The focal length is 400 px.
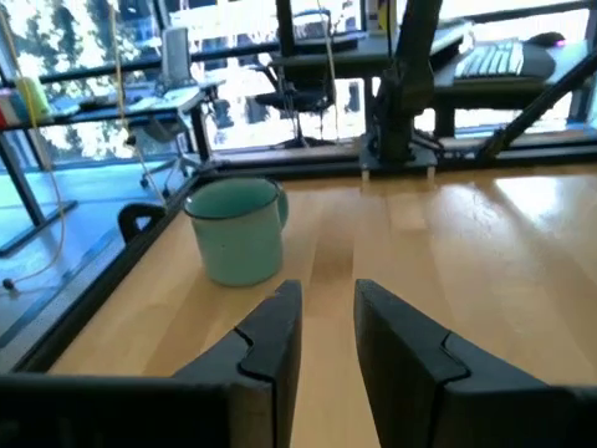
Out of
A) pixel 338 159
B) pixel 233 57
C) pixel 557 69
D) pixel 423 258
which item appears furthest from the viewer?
pixel 233 57

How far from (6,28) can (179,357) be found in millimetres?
3334

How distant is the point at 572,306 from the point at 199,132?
204.4cm

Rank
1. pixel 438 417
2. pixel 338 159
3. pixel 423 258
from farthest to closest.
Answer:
pixel 338 159 → pixel 423 258 → pixel 438 417

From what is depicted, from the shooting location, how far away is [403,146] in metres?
0.68

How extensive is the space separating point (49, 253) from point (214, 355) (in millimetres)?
2424

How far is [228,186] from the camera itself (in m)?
0.49

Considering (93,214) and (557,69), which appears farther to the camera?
(93,214)

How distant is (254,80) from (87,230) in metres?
1.49

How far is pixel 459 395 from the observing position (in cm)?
5.4

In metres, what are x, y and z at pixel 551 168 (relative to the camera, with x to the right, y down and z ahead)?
(0.397, -0.087, 0.651)

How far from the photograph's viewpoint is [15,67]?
2.79m

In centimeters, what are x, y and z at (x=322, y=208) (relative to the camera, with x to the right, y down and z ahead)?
(3.6, -2.3, 61.8)

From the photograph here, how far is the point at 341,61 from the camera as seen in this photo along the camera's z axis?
108.7cm

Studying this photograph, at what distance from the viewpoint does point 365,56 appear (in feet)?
3.54

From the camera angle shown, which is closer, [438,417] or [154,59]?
[438,417]

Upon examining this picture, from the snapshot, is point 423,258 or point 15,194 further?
point 15,194

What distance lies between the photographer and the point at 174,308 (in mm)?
433

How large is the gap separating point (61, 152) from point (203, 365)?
3.71m

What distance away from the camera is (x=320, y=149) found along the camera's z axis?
0.81 meters

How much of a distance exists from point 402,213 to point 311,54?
0.74 metres

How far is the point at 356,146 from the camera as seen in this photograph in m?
0.80

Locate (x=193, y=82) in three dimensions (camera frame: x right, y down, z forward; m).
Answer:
(-0.605, -0.810, 2.290)
